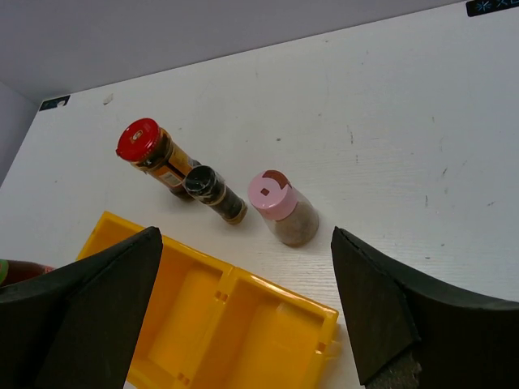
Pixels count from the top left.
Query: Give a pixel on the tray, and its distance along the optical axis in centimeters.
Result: [228, 317], 34.3 cm
